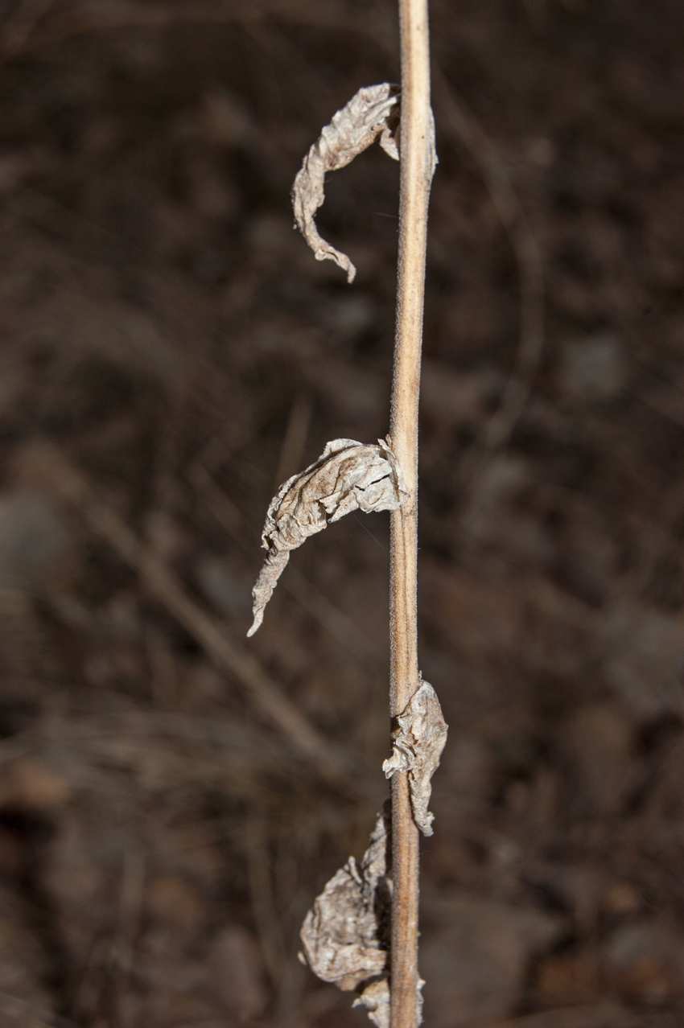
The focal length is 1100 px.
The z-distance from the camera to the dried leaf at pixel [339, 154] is 0.201 m.
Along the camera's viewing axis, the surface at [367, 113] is 0.200 m out.
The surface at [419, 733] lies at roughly 0.201 m from the camera.
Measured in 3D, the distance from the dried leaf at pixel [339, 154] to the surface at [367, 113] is 0.009 m.
